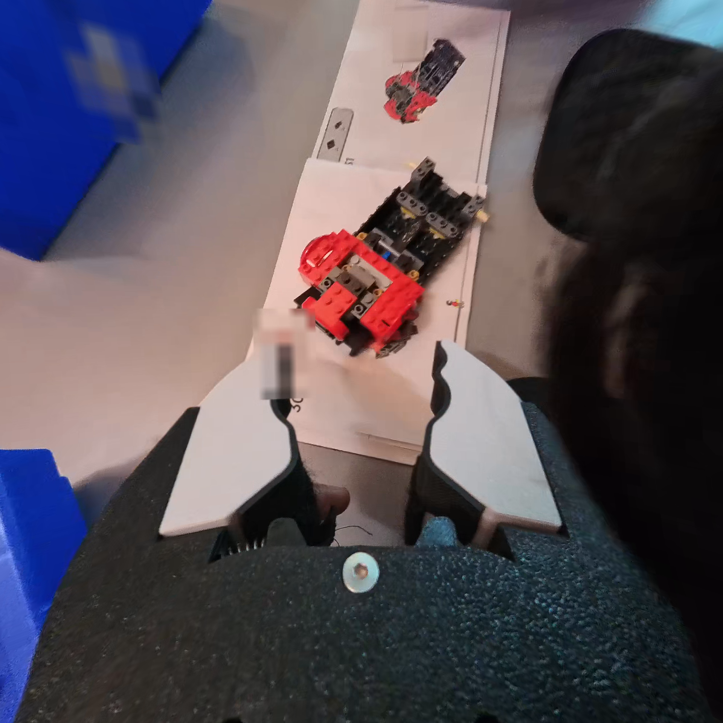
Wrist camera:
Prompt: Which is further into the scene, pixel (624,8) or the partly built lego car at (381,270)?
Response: pixel (624,8)

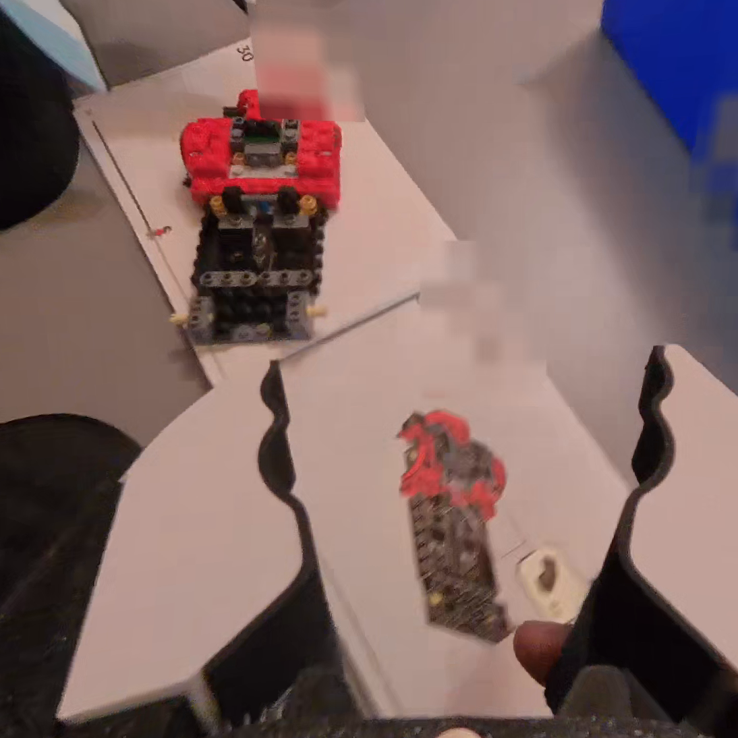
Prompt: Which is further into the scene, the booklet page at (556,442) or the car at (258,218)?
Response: car

